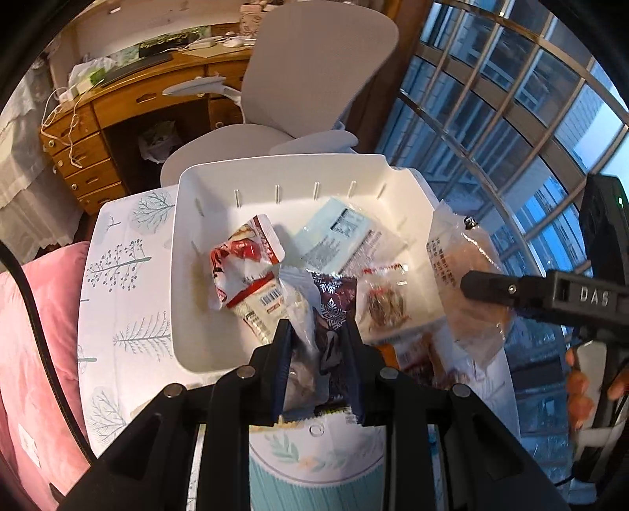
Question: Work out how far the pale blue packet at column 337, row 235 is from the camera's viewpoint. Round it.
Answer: 31 cm

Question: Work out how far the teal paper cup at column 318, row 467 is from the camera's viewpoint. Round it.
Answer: 20 cm

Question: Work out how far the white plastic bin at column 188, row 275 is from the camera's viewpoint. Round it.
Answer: 24 cm

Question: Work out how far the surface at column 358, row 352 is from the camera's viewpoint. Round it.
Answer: 9 cm

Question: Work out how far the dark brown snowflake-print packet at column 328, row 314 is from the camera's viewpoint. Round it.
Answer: 12 cm

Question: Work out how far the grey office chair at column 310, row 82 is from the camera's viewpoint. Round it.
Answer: 51 cm

